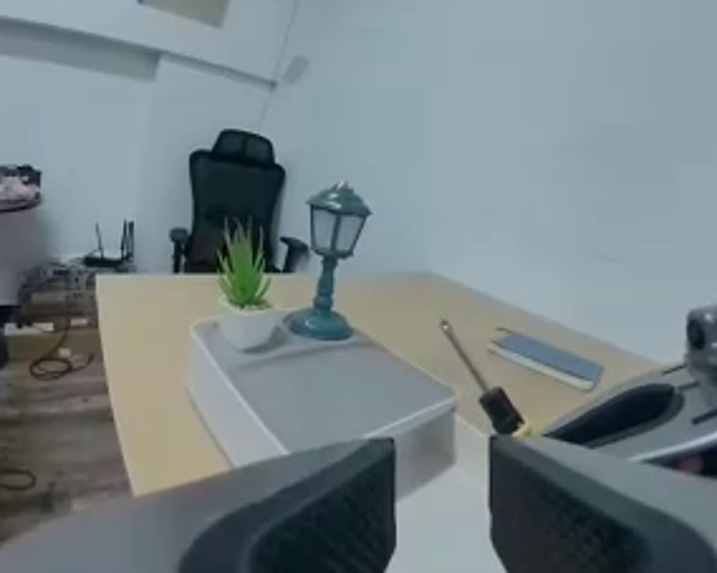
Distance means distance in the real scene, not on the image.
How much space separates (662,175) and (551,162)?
32.1 cm

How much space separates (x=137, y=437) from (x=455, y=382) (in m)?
0.435

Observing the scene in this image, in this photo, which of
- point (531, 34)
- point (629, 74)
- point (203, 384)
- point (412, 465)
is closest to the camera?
point (412, 465)

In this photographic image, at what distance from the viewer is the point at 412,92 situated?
137.1 cm

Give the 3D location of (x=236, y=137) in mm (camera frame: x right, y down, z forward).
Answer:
(-660, -762, 1909)

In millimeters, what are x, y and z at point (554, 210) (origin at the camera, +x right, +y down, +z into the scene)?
(557, -214, 979)

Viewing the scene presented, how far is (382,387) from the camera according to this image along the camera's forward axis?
1.280 feet

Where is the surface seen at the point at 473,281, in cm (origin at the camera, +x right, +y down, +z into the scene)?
(37.7, -1.3, 121.8)

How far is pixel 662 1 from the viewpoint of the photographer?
64.1cm

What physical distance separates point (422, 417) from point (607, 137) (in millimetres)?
931

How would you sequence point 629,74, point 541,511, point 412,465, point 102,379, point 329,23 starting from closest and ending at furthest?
1. point 541,511
2. point 412,465
3. point 629,74
4. point 102,379
5. point 329,23

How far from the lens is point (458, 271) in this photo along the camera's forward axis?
1.266 meters

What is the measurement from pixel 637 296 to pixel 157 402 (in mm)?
1023

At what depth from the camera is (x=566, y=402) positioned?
1.832 ft

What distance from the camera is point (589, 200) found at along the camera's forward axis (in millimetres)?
894

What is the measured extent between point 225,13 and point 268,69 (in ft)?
1.280

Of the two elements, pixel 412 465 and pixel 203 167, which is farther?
pixel 203 167

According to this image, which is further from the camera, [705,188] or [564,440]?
[705,188]

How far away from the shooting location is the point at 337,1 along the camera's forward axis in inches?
69.19

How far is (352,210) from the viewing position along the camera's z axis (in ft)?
1.398

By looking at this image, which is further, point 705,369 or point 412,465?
point 412,465

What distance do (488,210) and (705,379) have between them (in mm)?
1082

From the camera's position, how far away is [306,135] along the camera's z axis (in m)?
1.977
